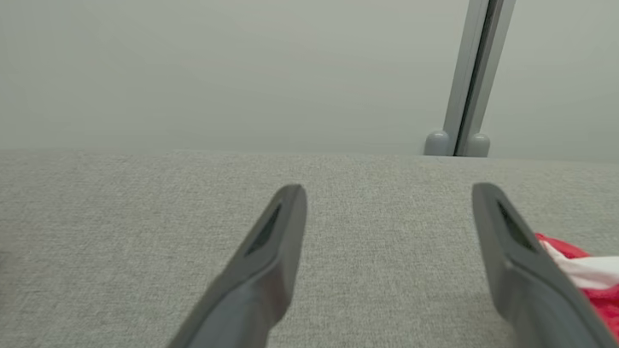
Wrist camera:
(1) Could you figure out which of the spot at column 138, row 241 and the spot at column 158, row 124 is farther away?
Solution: It's the spot at column 158, row 124.
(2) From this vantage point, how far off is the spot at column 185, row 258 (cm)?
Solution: I'd say 24.5 cm.
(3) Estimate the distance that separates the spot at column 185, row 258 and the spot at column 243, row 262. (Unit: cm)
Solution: About 17.2 cm apart.
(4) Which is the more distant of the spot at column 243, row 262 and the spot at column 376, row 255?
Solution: The spot at column 376, row 255.
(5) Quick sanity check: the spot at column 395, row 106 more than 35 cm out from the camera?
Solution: Yes
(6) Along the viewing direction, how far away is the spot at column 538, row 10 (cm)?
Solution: Maybe 56.3 cm.
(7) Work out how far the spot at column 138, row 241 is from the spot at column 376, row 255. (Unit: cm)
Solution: Approximately 13.3 cm.
